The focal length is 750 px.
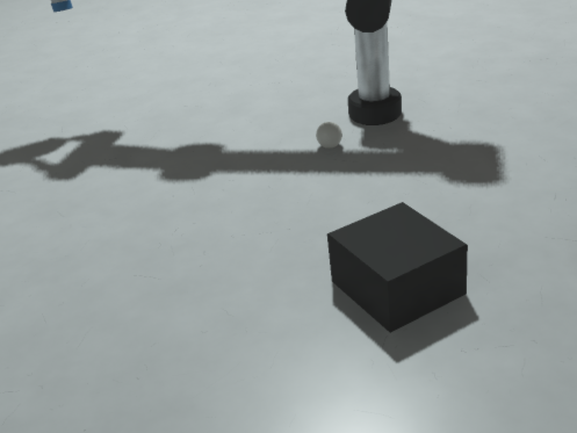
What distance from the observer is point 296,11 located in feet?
5.714

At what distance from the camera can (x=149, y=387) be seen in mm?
752

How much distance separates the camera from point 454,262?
780 millimetres

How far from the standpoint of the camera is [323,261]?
0.898 metres

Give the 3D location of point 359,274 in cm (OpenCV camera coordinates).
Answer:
(7.5, 6.1, 79.1)

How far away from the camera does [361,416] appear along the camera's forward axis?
0.684 metres

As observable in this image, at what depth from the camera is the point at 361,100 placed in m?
1.197

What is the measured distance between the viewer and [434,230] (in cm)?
80.7

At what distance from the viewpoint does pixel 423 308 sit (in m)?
0.785

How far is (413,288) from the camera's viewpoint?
0.764m

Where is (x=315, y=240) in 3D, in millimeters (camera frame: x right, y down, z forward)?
(34, 31, 937)
